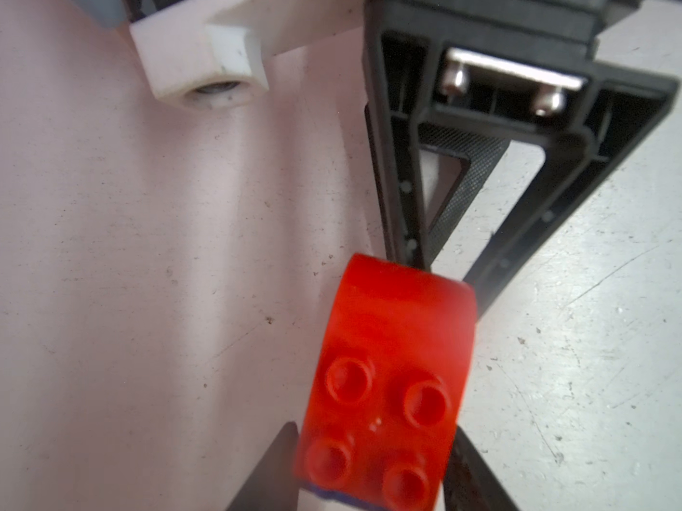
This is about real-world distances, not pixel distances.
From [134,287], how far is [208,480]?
10.2 centimetres

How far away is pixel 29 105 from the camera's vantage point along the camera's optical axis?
19.9 cm

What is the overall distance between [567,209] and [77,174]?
0.234m

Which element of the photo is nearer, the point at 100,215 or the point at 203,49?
the point at 203,49

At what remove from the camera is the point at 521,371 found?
153 mm

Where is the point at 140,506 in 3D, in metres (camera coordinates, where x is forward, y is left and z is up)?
(0.176, 0.104, -0.123)

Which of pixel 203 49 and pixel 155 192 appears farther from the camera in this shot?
pixel 155 192

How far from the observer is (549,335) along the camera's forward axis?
152 millimetres

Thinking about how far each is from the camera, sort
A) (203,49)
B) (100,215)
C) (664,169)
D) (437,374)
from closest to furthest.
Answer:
(437,374) → (203,49) → (664,169) → (100,215)

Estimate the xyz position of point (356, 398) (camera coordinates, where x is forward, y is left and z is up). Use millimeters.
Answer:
(70, -4, -29)

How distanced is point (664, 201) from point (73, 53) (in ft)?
1.065

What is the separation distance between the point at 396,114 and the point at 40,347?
8.78 inches

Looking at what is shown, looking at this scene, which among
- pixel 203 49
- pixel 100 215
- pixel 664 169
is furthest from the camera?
pixel 100 215

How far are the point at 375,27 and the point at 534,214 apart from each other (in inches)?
2.27

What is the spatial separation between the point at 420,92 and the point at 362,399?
0.065 metres

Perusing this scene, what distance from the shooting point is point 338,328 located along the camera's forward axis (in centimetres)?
7.5

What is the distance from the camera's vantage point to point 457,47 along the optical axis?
0.066 meters

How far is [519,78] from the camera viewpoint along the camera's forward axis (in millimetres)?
67

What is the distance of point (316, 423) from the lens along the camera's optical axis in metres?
0.072

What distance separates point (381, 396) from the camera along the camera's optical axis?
71 mm

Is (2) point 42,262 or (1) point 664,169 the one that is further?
(2) point 42,262

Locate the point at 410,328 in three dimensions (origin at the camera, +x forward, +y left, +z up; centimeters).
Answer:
(7.3, -1.6, -1.6)

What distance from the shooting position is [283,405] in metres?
0.168
